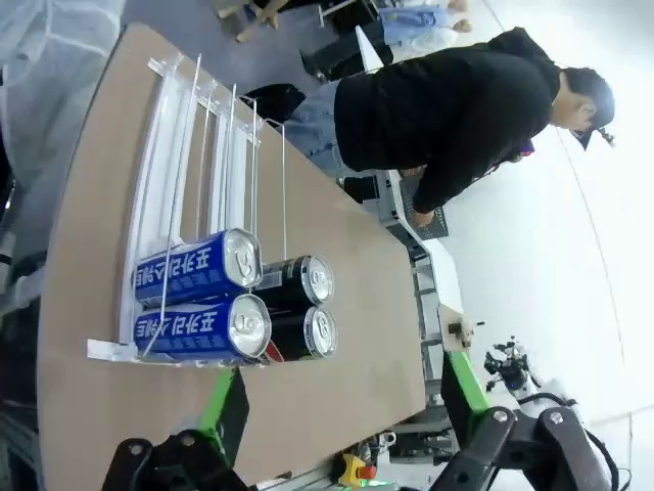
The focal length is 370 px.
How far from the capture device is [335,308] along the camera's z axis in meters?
0.74

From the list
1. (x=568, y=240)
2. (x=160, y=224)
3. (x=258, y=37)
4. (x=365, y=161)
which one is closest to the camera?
(x=160, y=224)

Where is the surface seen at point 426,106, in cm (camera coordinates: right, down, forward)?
(24.1, -41.2, 89.0)

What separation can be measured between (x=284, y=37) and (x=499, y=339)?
3.81 meters

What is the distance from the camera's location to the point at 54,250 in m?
0.27

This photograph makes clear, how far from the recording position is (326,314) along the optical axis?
1.289 ft

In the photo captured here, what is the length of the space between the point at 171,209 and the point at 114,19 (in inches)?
18.20

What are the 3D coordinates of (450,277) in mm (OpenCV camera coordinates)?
(1123, 133, 3471)

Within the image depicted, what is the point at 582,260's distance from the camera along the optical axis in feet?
11.91

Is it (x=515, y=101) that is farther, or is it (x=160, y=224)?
(x=515, y=101)

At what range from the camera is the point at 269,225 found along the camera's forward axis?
59.0 centimetres

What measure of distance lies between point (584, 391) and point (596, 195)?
7.532 ft

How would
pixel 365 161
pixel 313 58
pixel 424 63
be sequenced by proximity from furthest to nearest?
pixel 313 58 → pixel 365 161 → pixel 424 63

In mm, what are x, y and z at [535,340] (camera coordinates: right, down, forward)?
(2309, 871, 3754)

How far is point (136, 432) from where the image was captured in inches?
11.87

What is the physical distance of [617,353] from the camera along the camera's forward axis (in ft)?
10.43

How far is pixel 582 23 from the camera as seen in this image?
355.0cm

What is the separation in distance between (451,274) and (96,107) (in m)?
3.58

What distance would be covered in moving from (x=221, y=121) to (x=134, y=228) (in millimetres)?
248

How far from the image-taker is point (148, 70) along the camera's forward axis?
39.6 centimetres

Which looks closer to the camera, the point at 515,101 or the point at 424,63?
the point at 515,101

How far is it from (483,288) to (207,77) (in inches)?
167.57
